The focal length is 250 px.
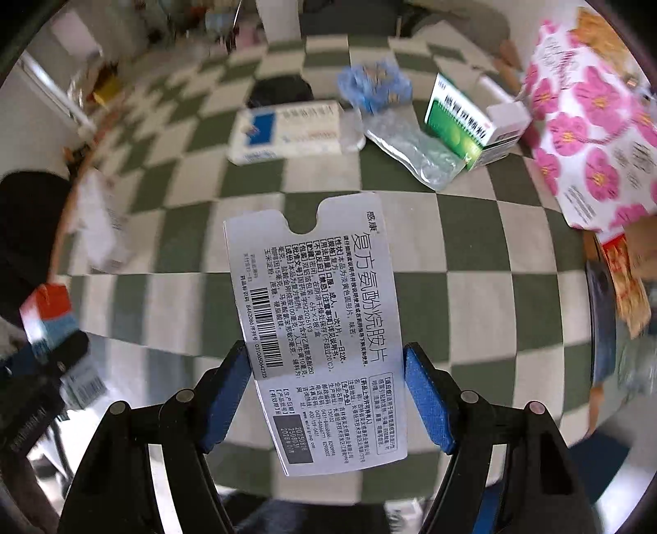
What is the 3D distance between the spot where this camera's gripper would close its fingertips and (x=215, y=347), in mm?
144

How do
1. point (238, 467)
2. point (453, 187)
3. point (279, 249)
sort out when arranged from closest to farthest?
point (279, 249)
point (238, 467)
point (453, 187)

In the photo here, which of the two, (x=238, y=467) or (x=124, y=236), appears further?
(x=124, y=236)

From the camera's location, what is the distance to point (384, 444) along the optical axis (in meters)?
0.108

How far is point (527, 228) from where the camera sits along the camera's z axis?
0.229 m

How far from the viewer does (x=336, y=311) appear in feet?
0.340

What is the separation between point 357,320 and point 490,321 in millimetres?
177

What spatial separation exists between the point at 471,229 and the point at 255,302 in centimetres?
22.6

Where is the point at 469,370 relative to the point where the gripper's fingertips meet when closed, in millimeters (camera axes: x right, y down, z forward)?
(127, 48, 70)

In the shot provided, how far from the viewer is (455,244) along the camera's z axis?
0.230 meters

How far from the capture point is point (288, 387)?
0.344 ft

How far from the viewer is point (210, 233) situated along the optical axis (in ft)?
0.815

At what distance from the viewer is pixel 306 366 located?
105 mm

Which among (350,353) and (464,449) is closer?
(464,449)

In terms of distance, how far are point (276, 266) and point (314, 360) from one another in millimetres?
42

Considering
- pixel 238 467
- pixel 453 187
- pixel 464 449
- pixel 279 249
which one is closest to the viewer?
pixel 464 449

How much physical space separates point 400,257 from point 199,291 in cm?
19.9

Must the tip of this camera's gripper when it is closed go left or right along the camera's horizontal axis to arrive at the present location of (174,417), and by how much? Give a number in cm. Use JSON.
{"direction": "left", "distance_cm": 4.5}

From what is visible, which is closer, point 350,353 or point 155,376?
point 350,353

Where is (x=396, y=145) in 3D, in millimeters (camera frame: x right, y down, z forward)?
(76, -151, 254)

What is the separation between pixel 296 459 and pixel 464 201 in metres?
0.275

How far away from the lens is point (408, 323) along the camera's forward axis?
0.215 meters

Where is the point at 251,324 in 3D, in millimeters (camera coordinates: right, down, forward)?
(-33, 19, 104)

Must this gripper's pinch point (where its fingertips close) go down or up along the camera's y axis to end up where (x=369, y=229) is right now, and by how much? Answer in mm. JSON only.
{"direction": "up", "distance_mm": 57}

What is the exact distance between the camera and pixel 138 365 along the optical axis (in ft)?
0.716

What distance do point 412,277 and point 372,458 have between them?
0.522ft

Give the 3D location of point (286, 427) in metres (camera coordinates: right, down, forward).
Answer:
(-0.021, 0.071, 0.106)
